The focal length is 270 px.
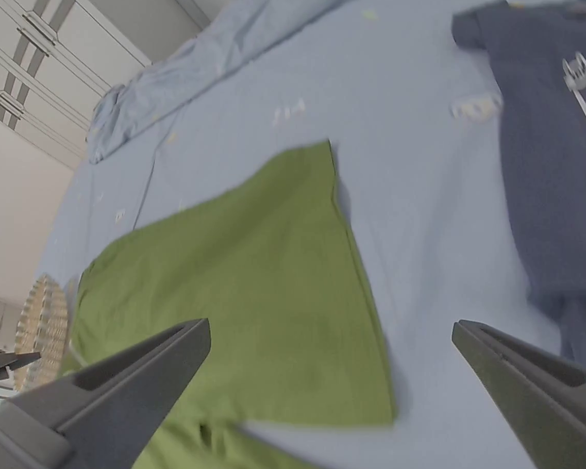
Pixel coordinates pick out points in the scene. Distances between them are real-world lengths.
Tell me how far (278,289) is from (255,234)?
0.219 ft

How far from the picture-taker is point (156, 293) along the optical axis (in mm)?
265

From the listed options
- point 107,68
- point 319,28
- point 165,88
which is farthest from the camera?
point 107,68

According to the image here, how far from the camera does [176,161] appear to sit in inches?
17.42

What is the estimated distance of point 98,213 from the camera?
1.930ft

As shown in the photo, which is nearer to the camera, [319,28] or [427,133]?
[427,133]

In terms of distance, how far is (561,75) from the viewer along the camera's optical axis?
4.91 inches

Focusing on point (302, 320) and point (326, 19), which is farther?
point (326, 19)

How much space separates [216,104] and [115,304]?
14.55 inches

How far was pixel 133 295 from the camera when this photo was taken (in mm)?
283

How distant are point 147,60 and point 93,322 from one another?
1.20 metres

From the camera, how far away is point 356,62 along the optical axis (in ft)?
0.96

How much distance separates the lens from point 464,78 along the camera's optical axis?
20.1 centimetres

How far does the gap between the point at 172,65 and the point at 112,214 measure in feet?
1.29

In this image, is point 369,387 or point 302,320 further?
point 302,320

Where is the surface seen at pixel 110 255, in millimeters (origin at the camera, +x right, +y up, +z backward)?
(-317, -44, -425)

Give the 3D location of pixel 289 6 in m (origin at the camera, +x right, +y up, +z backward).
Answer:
(-0.019, 0.433, -0.405)

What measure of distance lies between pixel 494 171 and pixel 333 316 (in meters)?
0.16

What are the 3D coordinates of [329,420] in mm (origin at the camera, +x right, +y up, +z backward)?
(21, -125, -161)

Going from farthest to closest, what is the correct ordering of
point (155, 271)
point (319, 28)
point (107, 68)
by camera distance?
1. point (107, 68)
2. point (319, 28)
3. point (155, 271)

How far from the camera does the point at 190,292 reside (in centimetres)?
25.6

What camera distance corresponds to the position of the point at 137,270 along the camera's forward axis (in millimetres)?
294

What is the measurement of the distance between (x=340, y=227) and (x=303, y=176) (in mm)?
70
